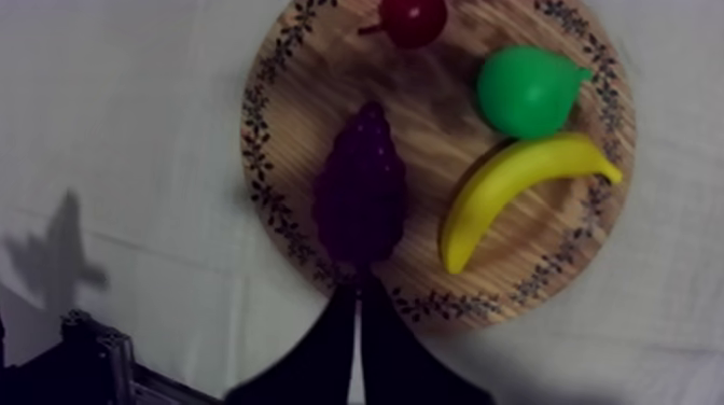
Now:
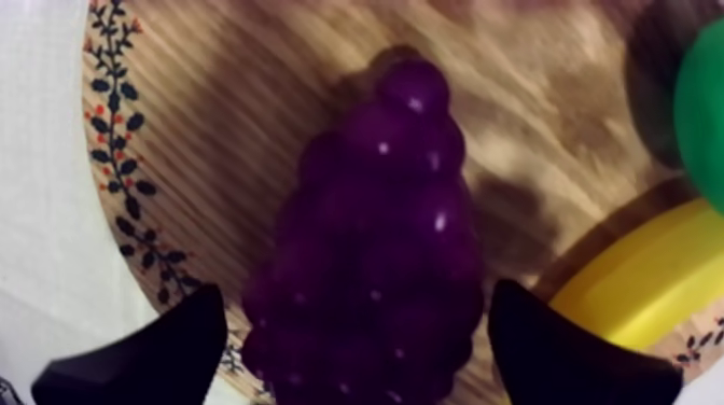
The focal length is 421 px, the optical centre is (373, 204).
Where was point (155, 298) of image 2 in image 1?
[266, 223]
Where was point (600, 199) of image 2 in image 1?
[469, 153]
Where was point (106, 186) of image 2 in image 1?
[248, 167]
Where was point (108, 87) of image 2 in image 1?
[253, 123]
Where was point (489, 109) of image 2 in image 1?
[408, 120]
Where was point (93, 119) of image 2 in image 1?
[245, 137]
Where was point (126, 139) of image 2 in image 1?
[261, 145]
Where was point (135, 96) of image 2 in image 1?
[266, 127]
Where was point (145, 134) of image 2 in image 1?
[270, 142]
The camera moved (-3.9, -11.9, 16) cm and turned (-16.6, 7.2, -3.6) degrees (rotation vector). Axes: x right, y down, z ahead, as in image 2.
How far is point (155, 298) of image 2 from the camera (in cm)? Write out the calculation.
Same point in image 1: (266, 223)
Lens distortion: too large to triangulate
Depth: about 14.2 cm
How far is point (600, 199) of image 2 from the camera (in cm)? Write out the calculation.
Same point in image 1: (469, 153)
Lens distortion: too large to triangulate
Depth: about 12.8 cm
